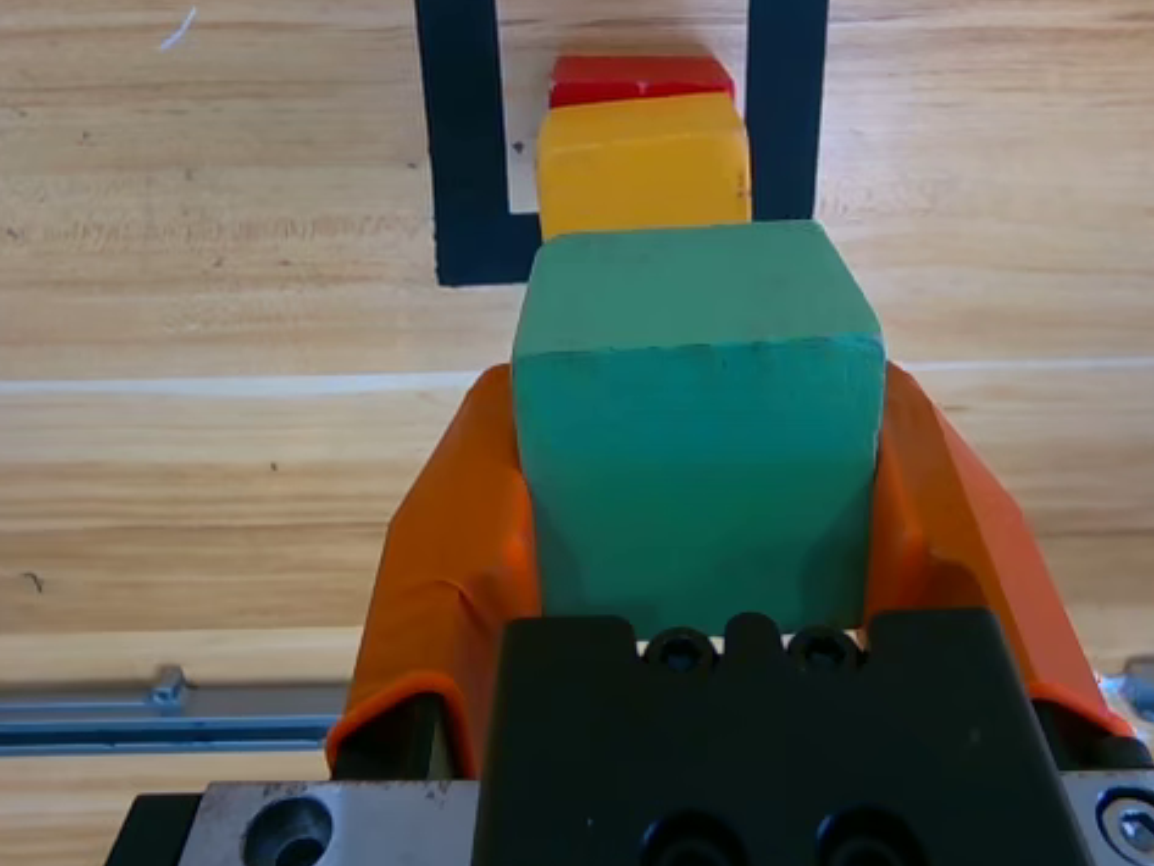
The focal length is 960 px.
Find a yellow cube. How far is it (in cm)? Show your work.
Location: (642, 167)
Edge pixels: (538, 172), (748, 156)
Size in pixels = √((748 - 538)² + (172 - 156)²) = 211 px
Real size ≈ 3.8 cm
Depth = focal length · real size / size in pixels = 960 · 3.8 / 211 = 17.3 cm
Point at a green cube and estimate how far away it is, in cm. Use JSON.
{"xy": [698, 418], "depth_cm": 10.7}
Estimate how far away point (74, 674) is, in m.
0.318
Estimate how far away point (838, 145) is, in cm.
25.2
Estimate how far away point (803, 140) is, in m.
0.251
